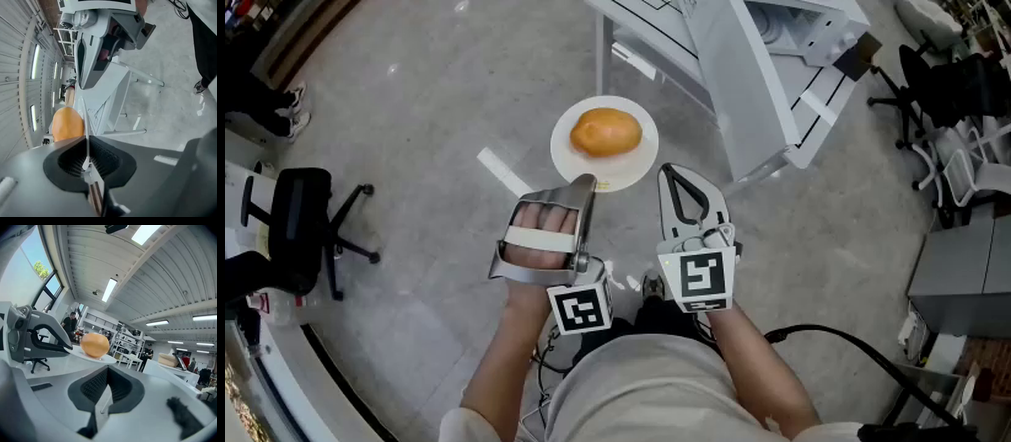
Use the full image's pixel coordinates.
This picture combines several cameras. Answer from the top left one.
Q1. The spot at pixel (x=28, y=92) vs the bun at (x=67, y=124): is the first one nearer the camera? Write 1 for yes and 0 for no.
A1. 0

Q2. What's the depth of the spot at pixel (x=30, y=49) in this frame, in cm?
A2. 109.7 centimeters

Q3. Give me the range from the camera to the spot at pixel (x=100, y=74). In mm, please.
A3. 107 millimeters

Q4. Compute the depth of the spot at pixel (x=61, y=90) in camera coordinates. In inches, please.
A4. 165.2 inches

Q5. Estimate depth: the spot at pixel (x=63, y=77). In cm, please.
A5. 388.1 centimeters

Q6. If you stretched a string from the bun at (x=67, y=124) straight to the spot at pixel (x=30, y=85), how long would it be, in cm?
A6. 339.0 centimeters

